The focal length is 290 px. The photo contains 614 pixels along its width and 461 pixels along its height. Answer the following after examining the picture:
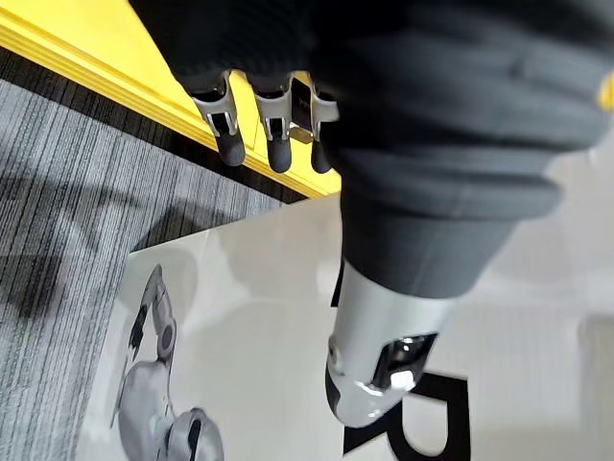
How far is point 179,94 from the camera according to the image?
440mm

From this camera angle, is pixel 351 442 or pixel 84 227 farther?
pixel 84 227

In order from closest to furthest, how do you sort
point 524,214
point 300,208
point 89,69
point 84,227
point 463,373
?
point 524,214 < point 463,373 < point 300,208 < point 89,69 < point 84,227

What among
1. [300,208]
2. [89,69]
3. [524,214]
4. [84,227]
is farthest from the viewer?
[84,227]

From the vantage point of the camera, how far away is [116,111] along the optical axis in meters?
0.553

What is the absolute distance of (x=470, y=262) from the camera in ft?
0.214

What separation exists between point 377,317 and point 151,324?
36.5 cm

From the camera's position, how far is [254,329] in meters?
0.213

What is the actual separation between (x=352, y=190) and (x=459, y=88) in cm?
2.7

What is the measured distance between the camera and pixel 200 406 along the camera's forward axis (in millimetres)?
233

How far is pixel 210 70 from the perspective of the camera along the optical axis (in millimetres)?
80

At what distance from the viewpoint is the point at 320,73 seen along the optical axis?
0.200 feet

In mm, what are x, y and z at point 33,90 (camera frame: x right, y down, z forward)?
(-468, -243, 469)

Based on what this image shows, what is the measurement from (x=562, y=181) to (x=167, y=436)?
0.332m

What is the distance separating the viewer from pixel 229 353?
226 millimetres

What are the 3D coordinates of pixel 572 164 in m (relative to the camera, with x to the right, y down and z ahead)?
(0.098, -0.028, 0.111)

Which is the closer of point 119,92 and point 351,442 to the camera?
point 351,442

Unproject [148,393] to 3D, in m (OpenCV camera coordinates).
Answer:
(-0.177, 0.163, 0.304)

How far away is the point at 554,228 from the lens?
0.109m

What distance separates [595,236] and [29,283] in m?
0.622

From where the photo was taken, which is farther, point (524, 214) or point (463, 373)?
point (463, 373)

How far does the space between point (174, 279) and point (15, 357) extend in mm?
288

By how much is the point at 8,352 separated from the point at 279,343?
46.4 cm
